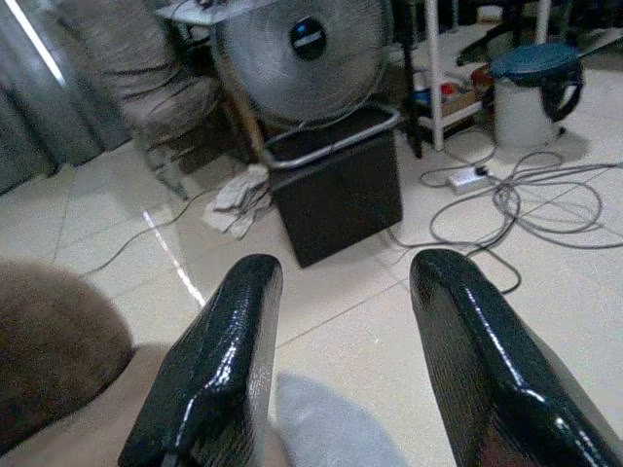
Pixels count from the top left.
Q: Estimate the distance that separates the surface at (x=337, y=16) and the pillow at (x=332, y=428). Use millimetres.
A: Taking depth into account, the surface at (x=337, y=16) and the pillow at (x=332, y=428) are 910 millimetres apart.
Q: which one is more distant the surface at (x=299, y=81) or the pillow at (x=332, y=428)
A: Of the surface at (x=299, y=81) and the pillow at (x=332, y=428), the camera is farther from the surface at (x=299, y=81).
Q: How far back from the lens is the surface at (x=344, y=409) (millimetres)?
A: The estimated depth of the surface at (x=344, y=409) from the camera is 529 millimetres.
